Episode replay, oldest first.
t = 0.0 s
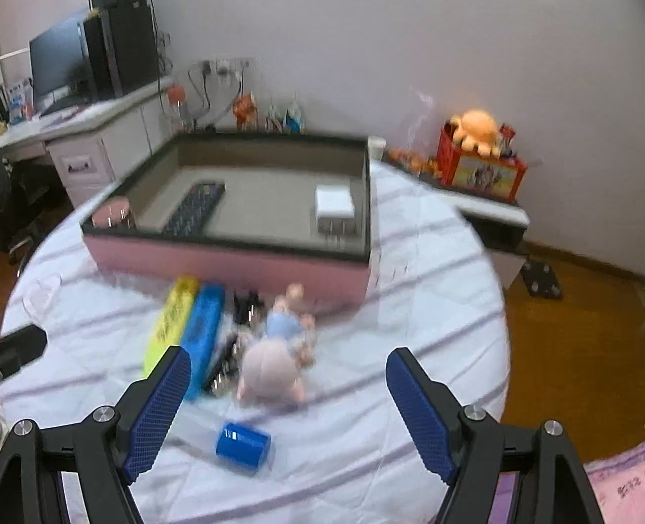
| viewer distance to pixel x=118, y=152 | 0.835 meters. |
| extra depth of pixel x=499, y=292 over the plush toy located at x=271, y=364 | 0.102 meters. |
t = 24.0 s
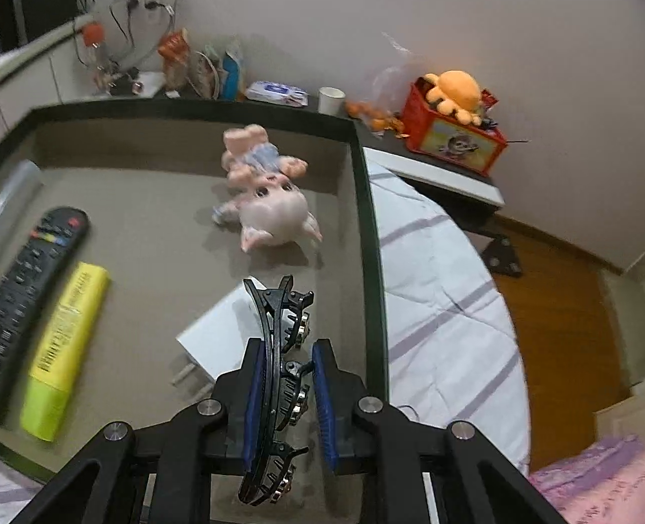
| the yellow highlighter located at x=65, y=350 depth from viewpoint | 0.107 meters. |
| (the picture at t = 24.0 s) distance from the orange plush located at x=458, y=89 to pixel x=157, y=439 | 0.984 meters. |
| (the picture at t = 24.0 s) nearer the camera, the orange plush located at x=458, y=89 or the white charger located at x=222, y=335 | The white charger. |
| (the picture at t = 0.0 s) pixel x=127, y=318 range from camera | 0.227 meters. |
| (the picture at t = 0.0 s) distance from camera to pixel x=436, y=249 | 0.313 meters. |
